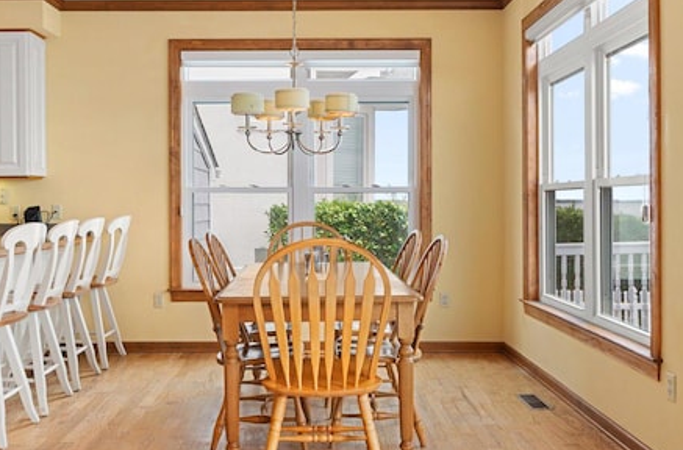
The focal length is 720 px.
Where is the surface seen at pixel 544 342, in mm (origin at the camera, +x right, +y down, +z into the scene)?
(1235, 719, 4507)

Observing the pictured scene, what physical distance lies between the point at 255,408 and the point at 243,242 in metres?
1.94

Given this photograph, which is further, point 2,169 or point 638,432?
point 2,169

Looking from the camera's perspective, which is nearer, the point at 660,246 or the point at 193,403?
the point at 660,246

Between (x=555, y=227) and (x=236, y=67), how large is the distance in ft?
8.59

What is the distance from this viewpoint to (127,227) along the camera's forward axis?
16.3 feet

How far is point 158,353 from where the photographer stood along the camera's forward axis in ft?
17.4

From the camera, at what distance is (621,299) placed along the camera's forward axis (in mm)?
3709

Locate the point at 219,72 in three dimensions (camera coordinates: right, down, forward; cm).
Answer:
(-94, -118, 549)

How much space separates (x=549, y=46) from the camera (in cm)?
467

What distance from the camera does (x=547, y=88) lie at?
15.5ft

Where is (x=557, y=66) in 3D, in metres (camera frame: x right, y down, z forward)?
(1.30, -0.96, 4.42)

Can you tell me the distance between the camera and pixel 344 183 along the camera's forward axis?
18.3 feet

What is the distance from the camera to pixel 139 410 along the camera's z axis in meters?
3.81

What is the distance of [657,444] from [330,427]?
134 centimetres

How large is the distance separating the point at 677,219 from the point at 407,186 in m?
2.84

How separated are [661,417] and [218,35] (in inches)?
153

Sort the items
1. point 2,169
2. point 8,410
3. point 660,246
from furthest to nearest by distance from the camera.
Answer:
1. point 2,169
2. point 8,410
3. point 660,246

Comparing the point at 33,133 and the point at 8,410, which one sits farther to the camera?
the point at 33,133

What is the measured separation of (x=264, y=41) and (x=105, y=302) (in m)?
2.24

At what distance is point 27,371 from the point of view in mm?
4629

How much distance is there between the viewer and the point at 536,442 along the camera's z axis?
132 inches

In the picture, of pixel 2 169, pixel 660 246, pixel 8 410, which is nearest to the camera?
pixel 660 246
